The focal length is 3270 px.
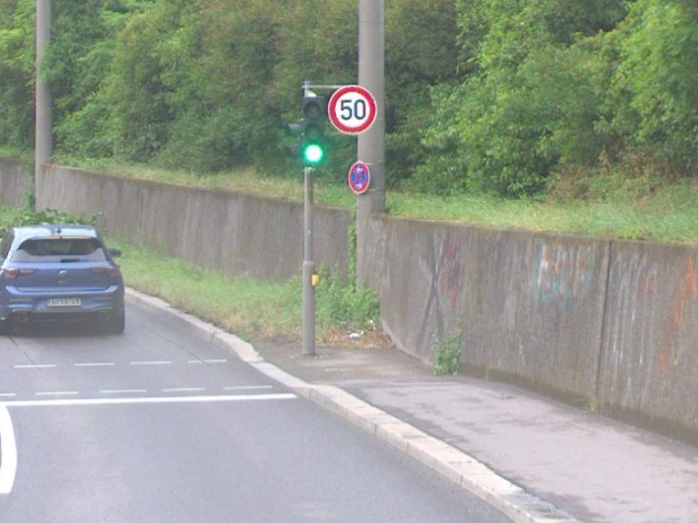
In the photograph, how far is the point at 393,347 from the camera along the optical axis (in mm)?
39376

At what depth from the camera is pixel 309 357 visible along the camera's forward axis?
38.3m

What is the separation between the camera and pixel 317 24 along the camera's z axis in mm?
49161

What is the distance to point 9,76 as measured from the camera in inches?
2966

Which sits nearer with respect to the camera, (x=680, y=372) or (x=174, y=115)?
(x=680, y=372)

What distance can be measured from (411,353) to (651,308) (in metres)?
10.5

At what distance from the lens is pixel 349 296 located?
139 ft

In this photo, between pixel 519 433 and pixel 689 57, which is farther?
pixel 689 57

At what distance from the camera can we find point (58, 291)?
4346 cm

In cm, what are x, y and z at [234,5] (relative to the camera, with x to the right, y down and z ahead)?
(-187, -415, 5337)

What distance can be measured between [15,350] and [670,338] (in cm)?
1450

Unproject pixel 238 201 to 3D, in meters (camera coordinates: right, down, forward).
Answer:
(-1.82, -0.99, 54.17)

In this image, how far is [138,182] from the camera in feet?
208

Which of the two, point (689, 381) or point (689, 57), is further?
point (689, 57)

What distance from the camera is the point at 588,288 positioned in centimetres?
3116

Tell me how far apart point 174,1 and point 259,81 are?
8733 millimetres

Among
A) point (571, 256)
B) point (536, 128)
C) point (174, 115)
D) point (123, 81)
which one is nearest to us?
point (571, 256)

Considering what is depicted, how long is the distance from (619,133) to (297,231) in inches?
481

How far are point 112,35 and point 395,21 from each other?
94.8ft

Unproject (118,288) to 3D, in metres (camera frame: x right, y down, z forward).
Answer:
(-3.06, 0.35, 43.34)

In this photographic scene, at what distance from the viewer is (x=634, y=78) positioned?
34.4m

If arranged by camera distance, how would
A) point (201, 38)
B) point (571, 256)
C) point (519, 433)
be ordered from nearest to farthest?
point (519, 433) → point (571, 256) → point (201, 38)

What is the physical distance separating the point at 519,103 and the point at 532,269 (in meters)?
7.25
